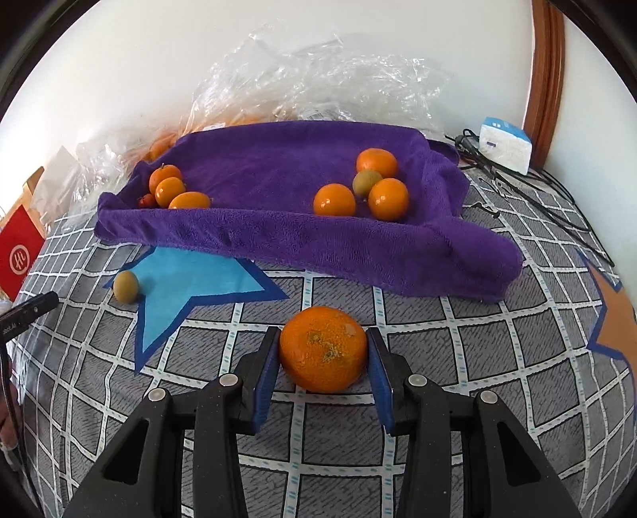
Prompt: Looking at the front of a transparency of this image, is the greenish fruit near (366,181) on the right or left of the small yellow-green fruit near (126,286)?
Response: right

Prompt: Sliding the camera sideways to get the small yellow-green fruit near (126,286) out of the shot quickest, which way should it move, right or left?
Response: right

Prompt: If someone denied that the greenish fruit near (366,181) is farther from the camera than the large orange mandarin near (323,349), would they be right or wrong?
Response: wrong

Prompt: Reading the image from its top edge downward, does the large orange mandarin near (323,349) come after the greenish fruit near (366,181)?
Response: yes

